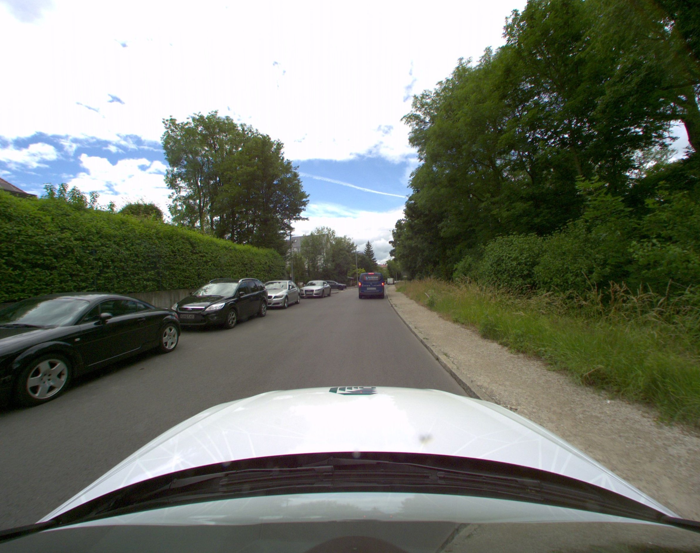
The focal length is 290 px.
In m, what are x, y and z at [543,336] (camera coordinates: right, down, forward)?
(3.28, 1.01, 4.87)

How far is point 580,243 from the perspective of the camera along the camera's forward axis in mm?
6541

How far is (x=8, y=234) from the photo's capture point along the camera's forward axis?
6.03 m

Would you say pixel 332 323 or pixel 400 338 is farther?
pixel 332 323

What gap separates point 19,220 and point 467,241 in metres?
22.6

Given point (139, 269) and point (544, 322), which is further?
point (139, 269)

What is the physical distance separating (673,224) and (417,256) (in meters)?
31.8

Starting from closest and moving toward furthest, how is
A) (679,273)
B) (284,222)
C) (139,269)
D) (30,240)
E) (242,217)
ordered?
1. (679,273)
2. (30,240)
3. (139,269)
4. (242,217)
5. (284,222)

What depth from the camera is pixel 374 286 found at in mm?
20094

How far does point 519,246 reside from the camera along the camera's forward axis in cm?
928

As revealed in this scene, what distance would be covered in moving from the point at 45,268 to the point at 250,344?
523 cm

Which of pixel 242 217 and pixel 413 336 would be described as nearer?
pixel 413 336

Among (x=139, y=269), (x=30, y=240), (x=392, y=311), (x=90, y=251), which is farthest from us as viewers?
(x=392, y=311)

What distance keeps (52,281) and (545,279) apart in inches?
475

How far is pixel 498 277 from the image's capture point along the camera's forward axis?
371 inches

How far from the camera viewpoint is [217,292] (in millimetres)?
10401

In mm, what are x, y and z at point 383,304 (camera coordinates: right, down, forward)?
(1878, 1564, 16046)

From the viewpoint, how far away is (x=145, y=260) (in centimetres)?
996

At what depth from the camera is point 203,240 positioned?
45.7 ft

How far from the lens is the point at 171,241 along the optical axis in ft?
37.8

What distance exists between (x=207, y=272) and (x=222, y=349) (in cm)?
837

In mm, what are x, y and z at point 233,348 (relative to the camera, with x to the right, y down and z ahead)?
(-2552, 1563, 6259)

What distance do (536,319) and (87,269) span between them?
10994mm
